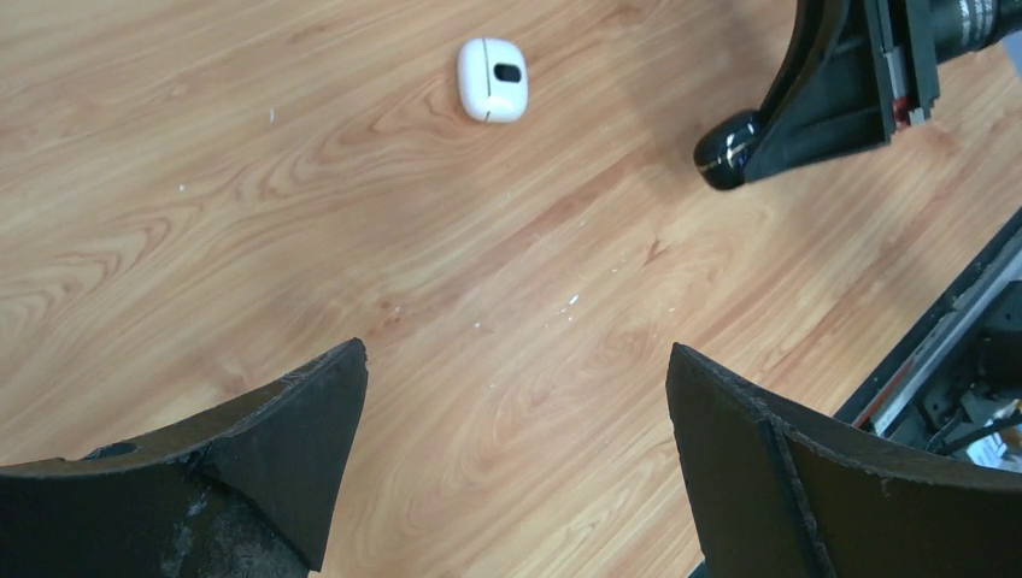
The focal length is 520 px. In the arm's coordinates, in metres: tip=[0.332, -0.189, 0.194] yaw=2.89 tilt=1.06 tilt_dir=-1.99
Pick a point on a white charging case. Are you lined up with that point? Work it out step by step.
White charging case: pixel (492, 80)
Where the gripper would land if lowered vertically: (426, 361)
Offset right in the image ≈ 0.029 m
Offset up in the image ≈ 0.176 m
Image right, in the arm's axes = (cos(yaw), sin(yaw)) = (cos(2.89), sin(2.89)) = (-0.969, 0.249)
Image up, in the arm's axes = (-sin(yaw), cos(yaw)) = (-0.249, -0.969)
Move = offset right × image right + offset up × image up = 0.029 × (-0.969, 0.249) + 0.176 × (-0.249, -0.969) = (-0.072, -0.163) m
New position = tip + move = (0.332, -0.189) + (-0.072, -0.163) = (0.260, -0.352) m
Distance to move = √((-0.072)² + (-0.163)²) = 0.178 m
Lined up (within 0.02 m)? 0.178 ≥ 0.02, so no
